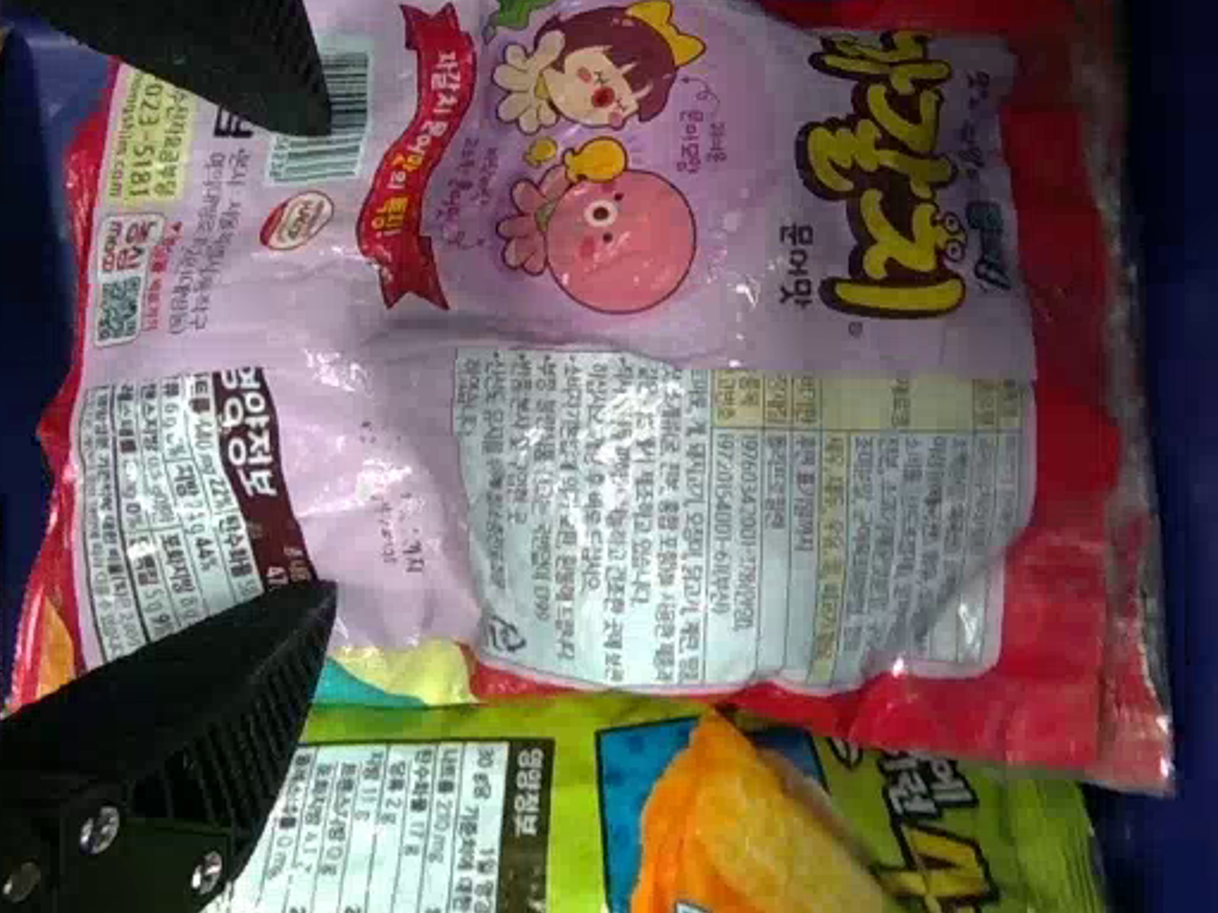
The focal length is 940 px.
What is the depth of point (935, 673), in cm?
17.4
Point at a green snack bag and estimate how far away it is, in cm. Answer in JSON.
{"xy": [928, 825], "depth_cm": 17.8}
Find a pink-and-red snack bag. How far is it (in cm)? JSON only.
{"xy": [737, 313], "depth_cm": 16.5}
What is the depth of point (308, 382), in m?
0.161
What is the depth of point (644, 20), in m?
0.174
